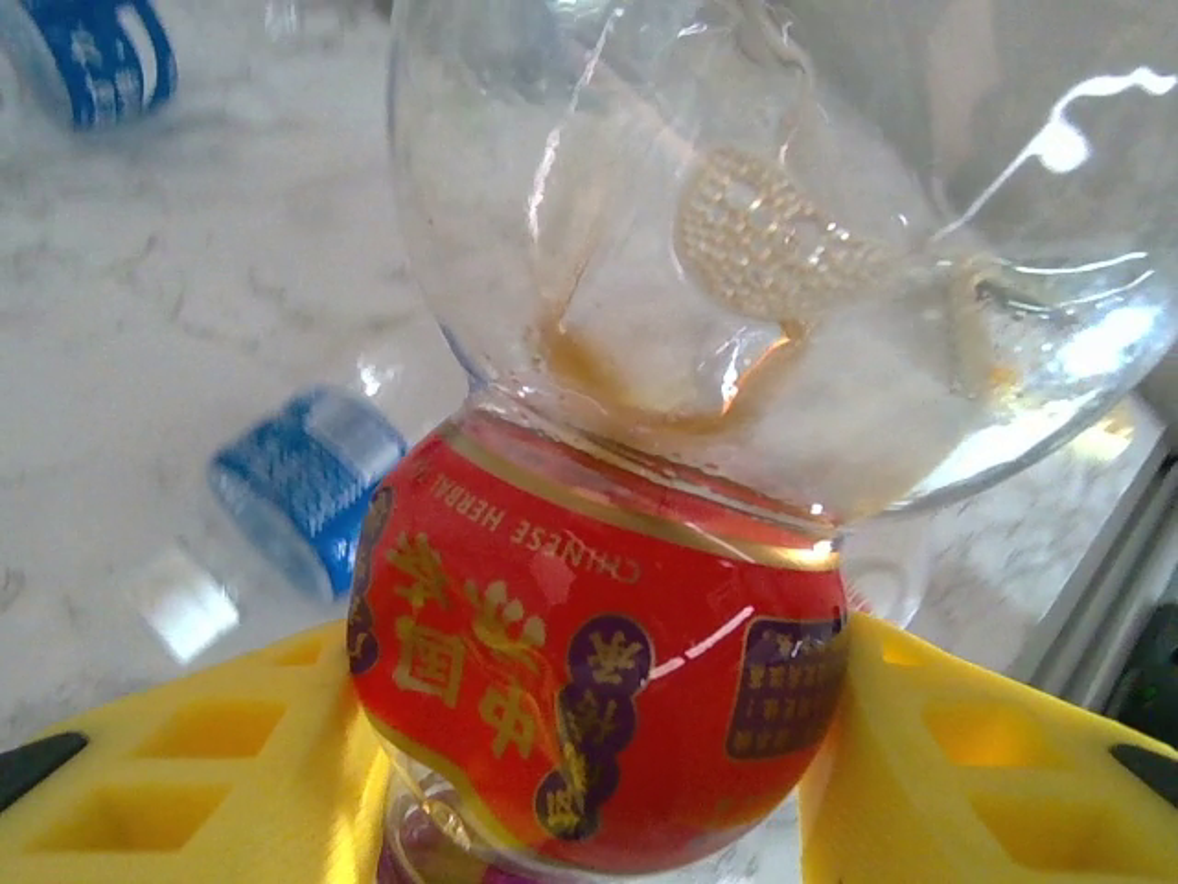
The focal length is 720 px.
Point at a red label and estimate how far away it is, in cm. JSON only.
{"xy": [619, 689], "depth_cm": 6.3}
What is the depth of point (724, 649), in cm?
6.6
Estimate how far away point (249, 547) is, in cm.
26.5
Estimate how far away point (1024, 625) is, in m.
0.39
